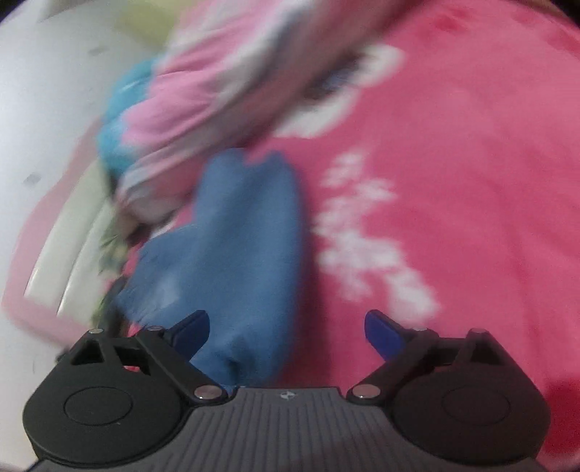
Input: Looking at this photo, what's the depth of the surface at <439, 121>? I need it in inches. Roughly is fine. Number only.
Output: 7
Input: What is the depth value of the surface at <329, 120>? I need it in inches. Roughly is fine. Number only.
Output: 13
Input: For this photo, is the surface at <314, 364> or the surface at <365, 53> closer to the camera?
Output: surface at <314, 364>
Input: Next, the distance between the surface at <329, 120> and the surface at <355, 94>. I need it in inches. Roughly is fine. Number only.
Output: 2
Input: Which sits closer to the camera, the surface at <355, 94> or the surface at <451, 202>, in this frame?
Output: surface at <451, 202>
